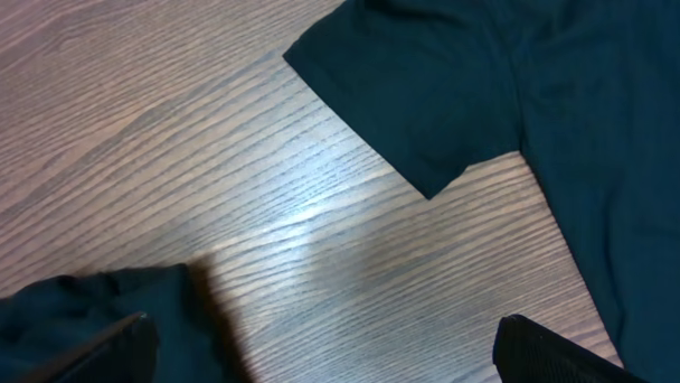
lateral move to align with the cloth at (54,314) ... Left 0.203 m
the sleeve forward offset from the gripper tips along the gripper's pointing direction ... 0.219 m
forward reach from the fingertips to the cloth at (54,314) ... 0.134 m
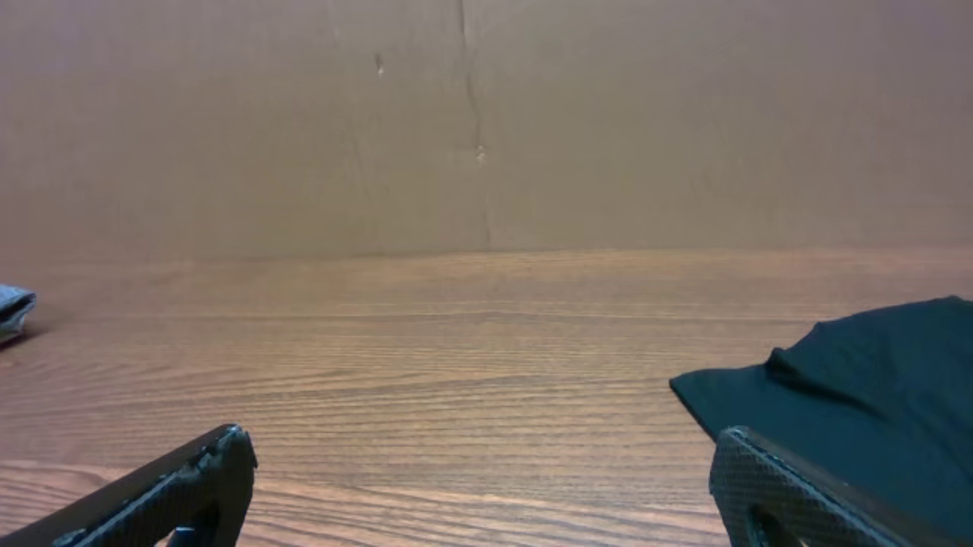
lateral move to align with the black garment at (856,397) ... Right 0.256 m
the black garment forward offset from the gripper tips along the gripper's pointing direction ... 0.200 m
